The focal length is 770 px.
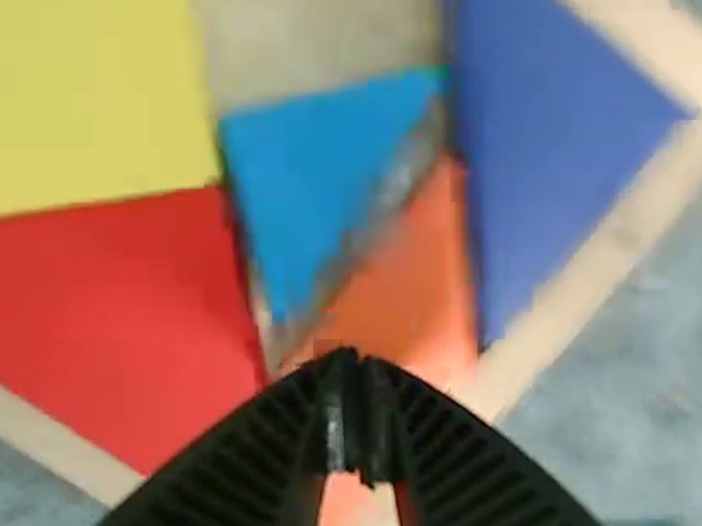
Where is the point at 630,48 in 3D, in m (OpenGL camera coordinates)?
(0.044, 0.033, -0.116)

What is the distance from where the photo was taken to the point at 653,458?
0.141 metres

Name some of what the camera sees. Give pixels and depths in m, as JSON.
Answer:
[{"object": "light-blue triangle", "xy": [312, 170], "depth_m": 0.128}]

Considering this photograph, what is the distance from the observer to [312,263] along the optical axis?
0.132m

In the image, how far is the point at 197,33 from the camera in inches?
4.88

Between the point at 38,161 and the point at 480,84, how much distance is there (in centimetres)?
7.0

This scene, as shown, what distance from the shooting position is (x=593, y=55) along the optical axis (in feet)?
0.384

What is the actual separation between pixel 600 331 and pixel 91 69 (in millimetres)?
95

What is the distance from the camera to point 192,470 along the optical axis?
9.7cm

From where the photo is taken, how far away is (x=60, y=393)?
0.136 m

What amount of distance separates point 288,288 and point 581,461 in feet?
0.208

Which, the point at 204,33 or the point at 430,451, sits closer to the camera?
the point at 430,451

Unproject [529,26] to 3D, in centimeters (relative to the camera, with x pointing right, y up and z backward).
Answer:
(2.8, 3.7, -11.7)

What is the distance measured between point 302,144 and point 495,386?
54mm

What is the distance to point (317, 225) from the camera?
5.14 inches

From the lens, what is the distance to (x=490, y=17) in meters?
0.118

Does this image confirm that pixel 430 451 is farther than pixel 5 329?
No
